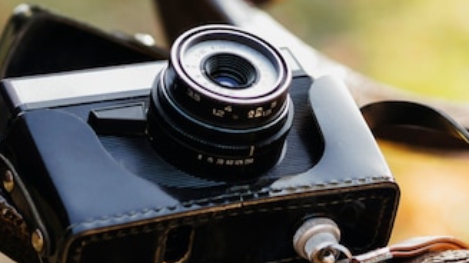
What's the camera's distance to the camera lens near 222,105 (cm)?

Roughly 55.1cm

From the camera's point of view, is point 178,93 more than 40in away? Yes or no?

No

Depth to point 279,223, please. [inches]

Roughly 21.6in

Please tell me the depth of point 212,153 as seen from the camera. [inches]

Roughly 21.5in

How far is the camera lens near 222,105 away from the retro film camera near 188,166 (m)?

Roughly 0.023m

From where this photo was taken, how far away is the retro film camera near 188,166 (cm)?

Roughly 55.0cm

